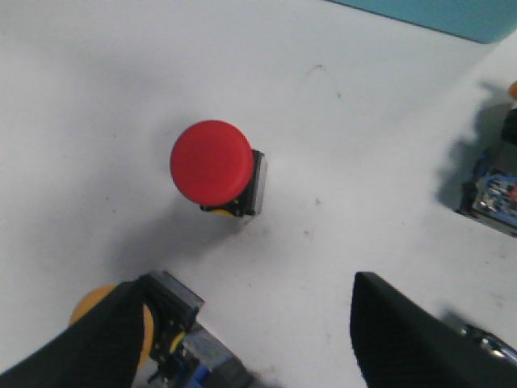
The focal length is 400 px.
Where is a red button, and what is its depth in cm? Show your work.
Pixel: (211, 157)
Edge pixels: (182, 133), (241, 192)
Size in pixels = sqrt((241 - 182)^2 + (192 - 133)^2) = 83 px
Real size: about 4.0 cm
Distance = focal length * real size / size in pixels = 400 * 4.0 / 83 = 19.3 cm
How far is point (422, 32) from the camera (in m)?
0.249
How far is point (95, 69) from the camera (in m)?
0.283
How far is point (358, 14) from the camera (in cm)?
25.7
